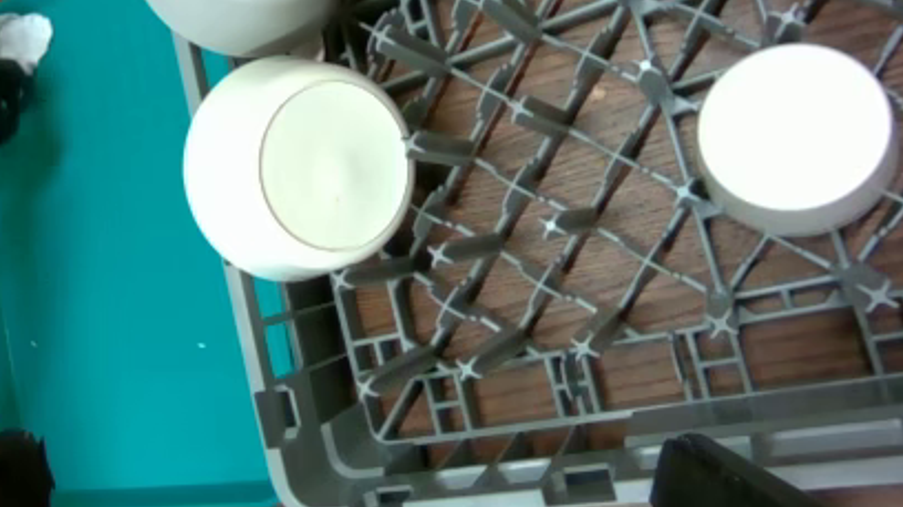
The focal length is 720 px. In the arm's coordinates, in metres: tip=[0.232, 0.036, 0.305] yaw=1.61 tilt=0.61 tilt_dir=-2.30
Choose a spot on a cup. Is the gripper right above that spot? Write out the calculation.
Cup: at (793, 136)
Where the gripper would land: (619, 264)
Offset right in the image: about 0.067 m
Offset up in the image: about 0.056 m
Image right, in the arm's axes = (cos(yaw), sin(yaw)) = (cos(1.61), sin(1.61)) = (-0.039, 0.999)
Image up, in the arm's axes = (-sin(yaw), cos(yaw)) = (-0.999, -0.039)
Move = offset right * image right + offset up * image up = 0.067 * (-0.039, 0.999) + 0.056 * (-0.999, -0.039) = (-0.059, 0.065) m
Target = tip + move = (0.232, 0.036) + (-0.059, 0.065) = (0.173, 0.101) m
Distance to move = sqrt((-0.059)^2 + 0.065^2) = 0.088 m
Lined up (within 0.02 m)? 0.088 >= 0.02, so no
